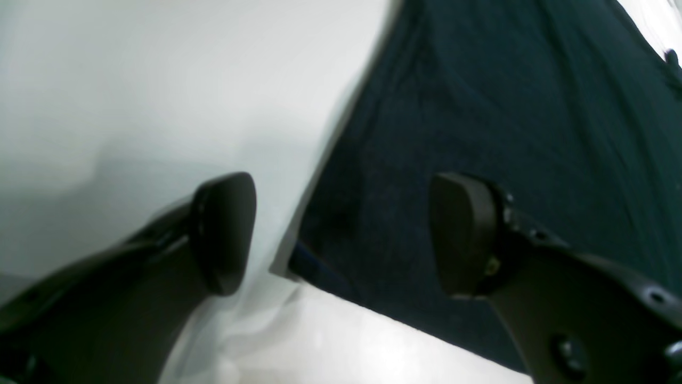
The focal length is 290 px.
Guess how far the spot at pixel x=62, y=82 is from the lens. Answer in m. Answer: 0.099 m.
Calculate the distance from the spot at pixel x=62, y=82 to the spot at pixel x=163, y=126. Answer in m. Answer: 0.034 m.
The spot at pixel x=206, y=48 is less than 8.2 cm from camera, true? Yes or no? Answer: No.
